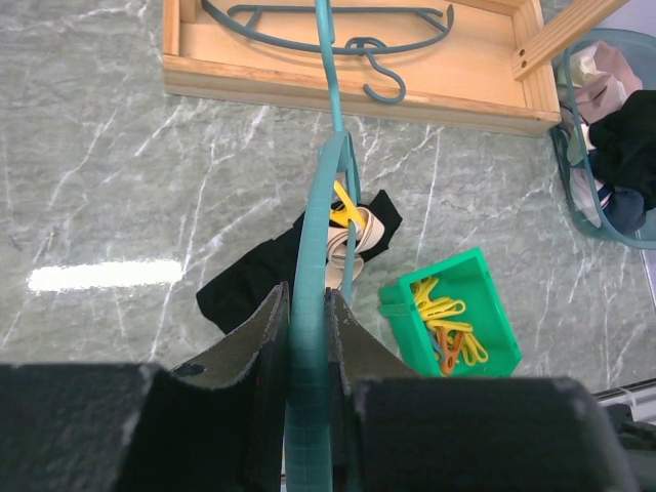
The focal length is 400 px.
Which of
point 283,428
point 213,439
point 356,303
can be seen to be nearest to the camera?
point 213,439

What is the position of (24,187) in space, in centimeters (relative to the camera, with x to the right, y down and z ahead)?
(-30.9, -6.3, 40.5)

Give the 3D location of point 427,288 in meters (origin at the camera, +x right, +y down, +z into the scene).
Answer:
(0.130, 0.051, 0.516)

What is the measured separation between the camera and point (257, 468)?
0.246 feet

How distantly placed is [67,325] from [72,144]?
0.631 ft

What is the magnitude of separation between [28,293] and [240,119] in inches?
11.65

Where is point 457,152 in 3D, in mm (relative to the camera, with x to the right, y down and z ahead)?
(196, -144, 598)

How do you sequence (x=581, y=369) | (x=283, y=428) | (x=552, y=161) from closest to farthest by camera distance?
(x=283, y=428) → (x=581, y=369) → (x=552, y=161)

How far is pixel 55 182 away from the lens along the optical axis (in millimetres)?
415

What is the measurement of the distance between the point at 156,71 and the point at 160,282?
25.1 centimetres

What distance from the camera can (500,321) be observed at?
47.4 centimetres

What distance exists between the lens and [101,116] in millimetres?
443

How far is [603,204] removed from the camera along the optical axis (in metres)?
0.65

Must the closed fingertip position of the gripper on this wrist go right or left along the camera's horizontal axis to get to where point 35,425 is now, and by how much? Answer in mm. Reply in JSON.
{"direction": "left", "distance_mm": 18}

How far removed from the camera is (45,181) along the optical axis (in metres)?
0.41

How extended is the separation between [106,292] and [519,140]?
628mm

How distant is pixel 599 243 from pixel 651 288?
5.28 inches

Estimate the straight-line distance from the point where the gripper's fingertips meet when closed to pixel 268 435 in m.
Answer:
0.07

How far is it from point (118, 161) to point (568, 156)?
65.1cm

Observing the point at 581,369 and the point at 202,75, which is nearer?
the point at 202,75

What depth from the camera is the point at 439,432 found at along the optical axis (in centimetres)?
3.1

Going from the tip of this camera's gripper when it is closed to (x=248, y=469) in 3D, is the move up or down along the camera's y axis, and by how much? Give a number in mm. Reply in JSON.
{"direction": "down", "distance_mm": 23}

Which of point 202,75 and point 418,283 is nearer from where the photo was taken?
point 202,75

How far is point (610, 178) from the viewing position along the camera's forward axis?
61.7cm

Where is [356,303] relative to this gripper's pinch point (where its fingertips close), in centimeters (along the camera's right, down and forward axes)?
(4.3, 5.1, 35.1)

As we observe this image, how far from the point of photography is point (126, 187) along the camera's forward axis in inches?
17.22

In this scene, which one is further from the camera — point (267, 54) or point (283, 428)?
point (267, 54)
